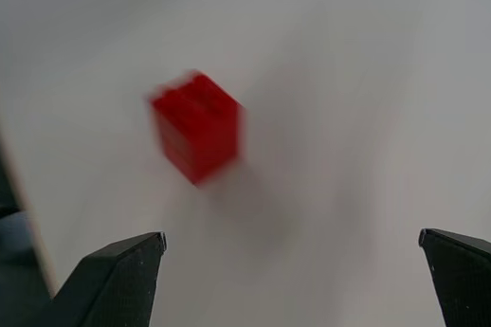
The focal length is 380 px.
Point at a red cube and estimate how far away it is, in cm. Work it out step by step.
Pixel: (198, 118)
Edge pixels: (172, 86), (225, 163)
Apparent size = √((225 - 172)² + (163 - 86)²) = 93 px
Physical size ≈ 4.6 cm
Distance from the camera = focal length · physical size / apparent size = 380 · 4.6 / 93 = 18.8 cm
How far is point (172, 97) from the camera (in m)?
0.176
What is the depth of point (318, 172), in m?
0.212
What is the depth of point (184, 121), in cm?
17.0
